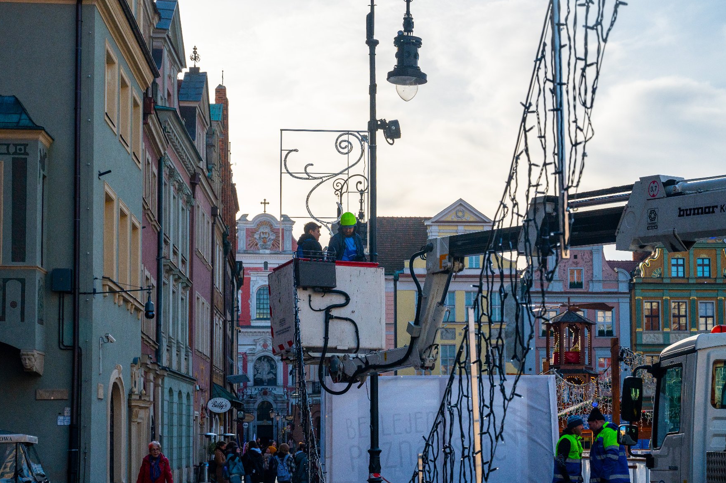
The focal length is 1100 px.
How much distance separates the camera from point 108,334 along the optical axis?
63.6ft

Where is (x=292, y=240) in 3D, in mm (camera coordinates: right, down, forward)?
(-4988, -73, 77796)

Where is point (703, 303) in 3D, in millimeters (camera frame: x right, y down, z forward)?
(18274, 3328, 59094)

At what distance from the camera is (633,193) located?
945 cm

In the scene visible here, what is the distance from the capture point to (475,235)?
11.0 meters

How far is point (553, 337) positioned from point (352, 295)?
39161 mm

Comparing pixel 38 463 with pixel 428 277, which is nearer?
pixel 428 277

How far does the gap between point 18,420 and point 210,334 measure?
24714mm

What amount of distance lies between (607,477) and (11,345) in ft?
33.4

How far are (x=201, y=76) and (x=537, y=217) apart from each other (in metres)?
33.0

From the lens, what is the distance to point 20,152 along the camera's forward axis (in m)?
17.7

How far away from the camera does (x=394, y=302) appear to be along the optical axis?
5166cm

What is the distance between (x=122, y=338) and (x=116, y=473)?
2715 millimetres

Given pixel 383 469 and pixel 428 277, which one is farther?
pixel 383 469

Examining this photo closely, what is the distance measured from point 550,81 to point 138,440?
67.1 feet

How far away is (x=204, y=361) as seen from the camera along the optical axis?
133 feet

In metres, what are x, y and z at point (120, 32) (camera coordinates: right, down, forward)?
(-4.54, -3.92, 20.61)

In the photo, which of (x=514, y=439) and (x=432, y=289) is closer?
(x=432, y=289)

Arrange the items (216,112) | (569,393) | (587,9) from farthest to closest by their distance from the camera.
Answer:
(216,112), (569,393), (587,9)

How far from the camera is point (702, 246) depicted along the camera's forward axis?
195 feet

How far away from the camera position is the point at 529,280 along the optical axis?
6.85 m

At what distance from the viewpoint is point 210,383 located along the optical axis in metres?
42.1

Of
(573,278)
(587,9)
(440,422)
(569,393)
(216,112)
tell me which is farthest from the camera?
(573,278)
